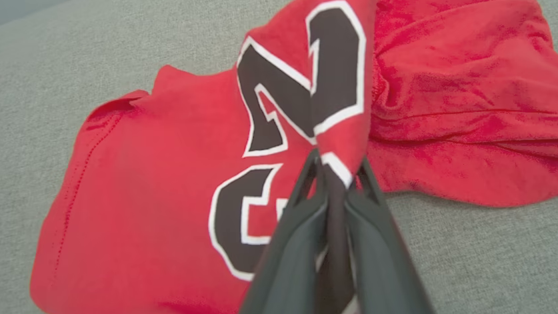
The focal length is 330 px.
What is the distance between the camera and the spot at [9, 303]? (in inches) Around 9.1 inches.
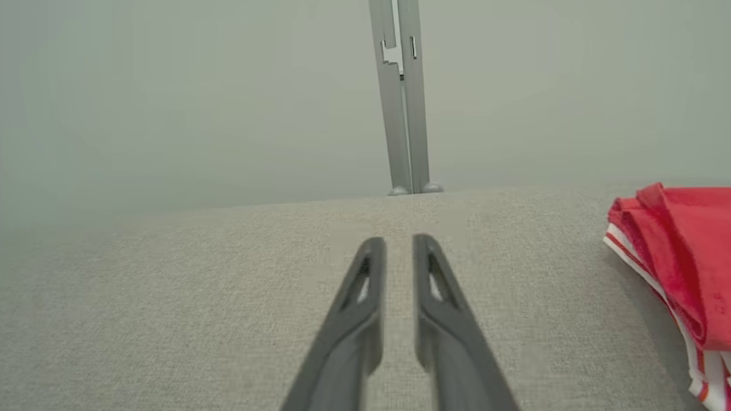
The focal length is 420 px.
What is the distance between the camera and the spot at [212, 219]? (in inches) Around 19.2 inches.
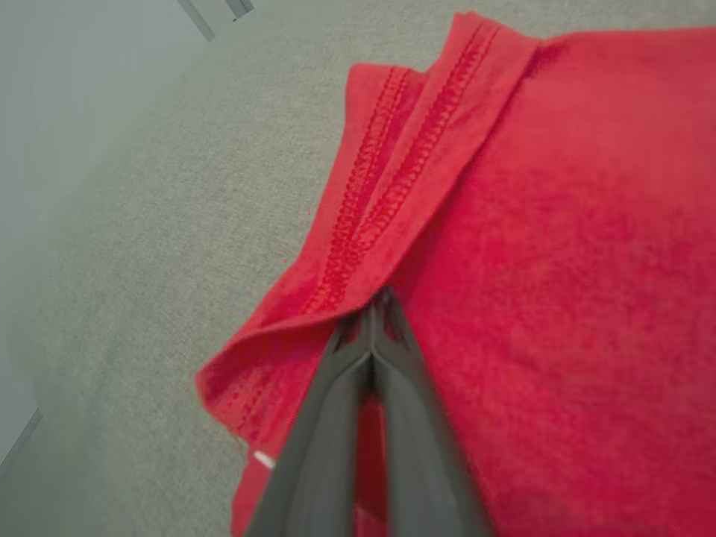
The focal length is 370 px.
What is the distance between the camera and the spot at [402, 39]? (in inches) Around 8.3 inches.
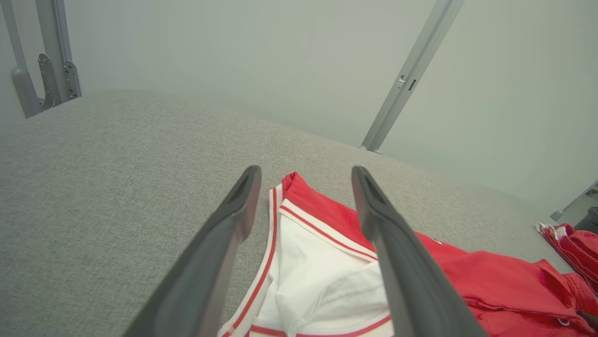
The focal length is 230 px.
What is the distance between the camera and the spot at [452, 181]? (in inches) Around 19.6 inches.
